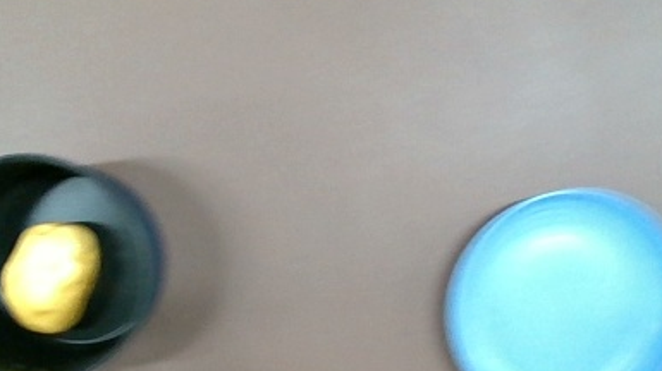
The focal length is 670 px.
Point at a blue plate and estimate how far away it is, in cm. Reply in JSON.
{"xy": [571, 294], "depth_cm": 56.3}
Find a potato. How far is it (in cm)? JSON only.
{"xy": [50, 268], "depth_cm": 51.1}
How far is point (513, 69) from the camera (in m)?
0.545
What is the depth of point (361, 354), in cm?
57.9
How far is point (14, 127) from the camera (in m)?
0.555
